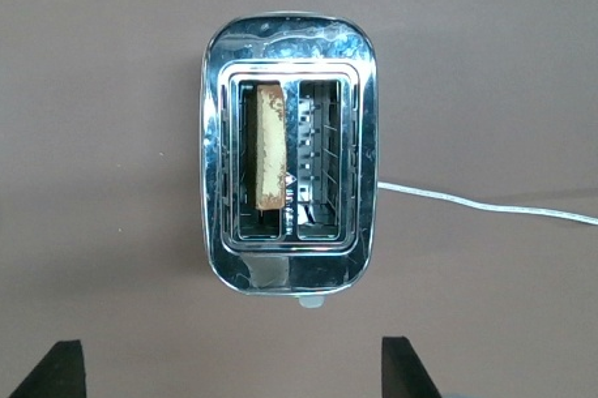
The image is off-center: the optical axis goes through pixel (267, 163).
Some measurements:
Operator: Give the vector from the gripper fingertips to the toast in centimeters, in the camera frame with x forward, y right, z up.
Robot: (26.0, 1.5, 7.4)
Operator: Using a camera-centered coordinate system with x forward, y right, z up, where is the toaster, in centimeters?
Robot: (42.2, 2.0, 9.9)
